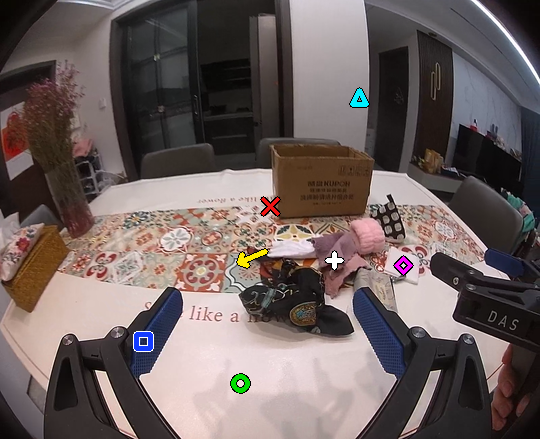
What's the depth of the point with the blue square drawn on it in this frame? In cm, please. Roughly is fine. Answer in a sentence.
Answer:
The distance between the lens and the point with the blue square drawn on it is 7cm.
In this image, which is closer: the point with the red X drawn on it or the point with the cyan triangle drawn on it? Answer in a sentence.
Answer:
Of the point with the red X drawn on it and the point with the cyan triangle drawn on it, the shallower in depth is the point with the red X drawn on it.
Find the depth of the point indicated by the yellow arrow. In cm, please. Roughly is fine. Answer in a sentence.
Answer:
The camera is separated from the point indicated by the yellow arrow by 39cm.
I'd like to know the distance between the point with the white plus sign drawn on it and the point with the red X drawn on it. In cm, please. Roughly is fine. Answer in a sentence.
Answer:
As the crow flies, the point with the white plus sign drawn on it to the point with the red X drawn on it is 28cm.
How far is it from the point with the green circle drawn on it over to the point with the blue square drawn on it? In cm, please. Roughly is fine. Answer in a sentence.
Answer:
Going straight from the point with the green circle drawn on it to the point with the blue square drawn on it covers 21cm.
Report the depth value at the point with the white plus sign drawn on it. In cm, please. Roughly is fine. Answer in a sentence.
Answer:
From the viewpoint of this photo, the point with the white plus sign drawn on it is 32cm away.
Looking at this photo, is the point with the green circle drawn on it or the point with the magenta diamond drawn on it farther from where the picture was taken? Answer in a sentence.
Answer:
Checking the point with the green circle drawn on it against the point with the magenta diamond drawn on it, the farther from the camera turns out to be the point with the magenta diamond drawn on it.
